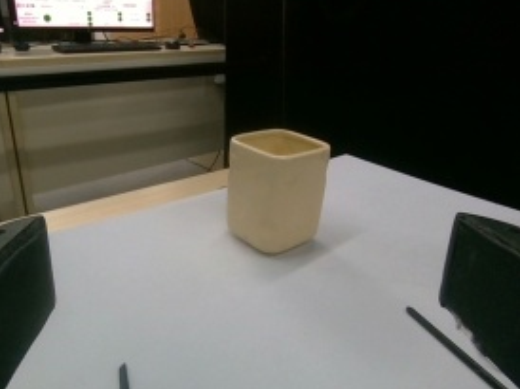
* **the cream square cup at (279,158) width across:** 9.8 cm.
